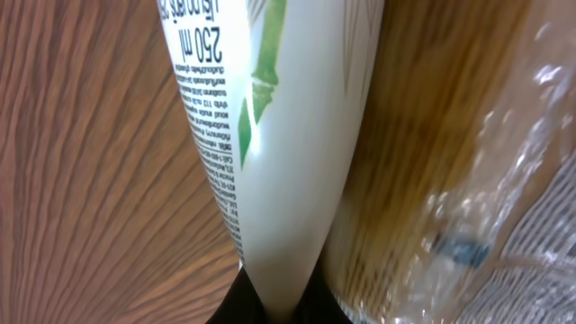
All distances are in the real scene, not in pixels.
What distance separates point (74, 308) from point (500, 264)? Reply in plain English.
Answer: Close to 317 mm.
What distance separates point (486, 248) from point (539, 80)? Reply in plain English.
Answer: Close to 61 mm.
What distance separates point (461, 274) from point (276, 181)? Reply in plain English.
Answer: Close to 100 mm.
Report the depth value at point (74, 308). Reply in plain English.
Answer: I'd say 254 mm.
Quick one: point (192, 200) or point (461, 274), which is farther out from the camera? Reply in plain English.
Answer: That would be point (192, 200).
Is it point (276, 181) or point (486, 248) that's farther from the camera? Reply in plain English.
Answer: Point (486, 248) is further away.
